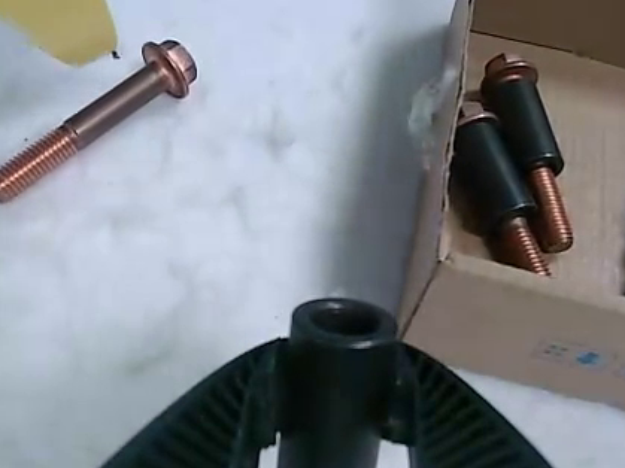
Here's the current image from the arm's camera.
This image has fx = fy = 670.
[request] how much deeper in the frame is the bolt @ (88, 122) than the box @ (604, 333)
(Unit: metres)
[reply] 0.06
[request] Between the point at (214, 79) and the point at (491, 419), which is at greater depth?
[reply] point at (214, 79)
[request] Tell me how far into the scene the point at (421, 222) sits, measured from the camera. (Unit: metres)
[reply] 0.20
[request] What distance is the upright black sleeve @ (333, 412) from the camera at? (Unit: metres)
[reply] 0.12
